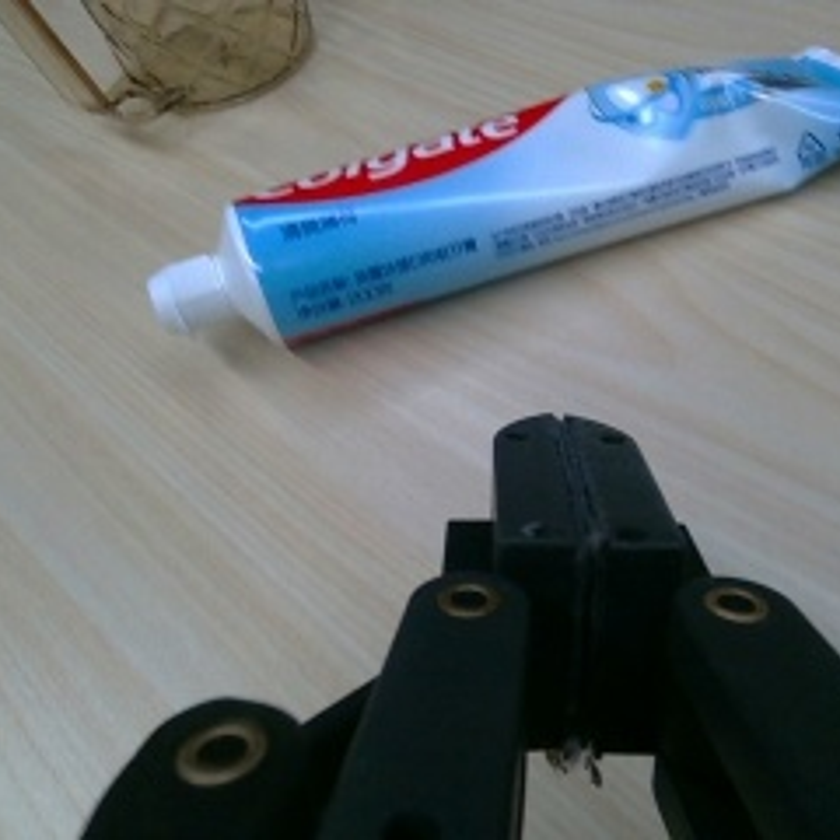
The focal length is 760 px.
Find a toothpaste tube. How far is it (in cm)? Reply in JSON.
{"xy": [530, 166], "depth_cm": 19.0}
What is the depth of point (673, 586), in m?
0.07
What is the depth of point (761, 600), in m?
0.07
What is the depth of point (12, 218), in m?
0.25
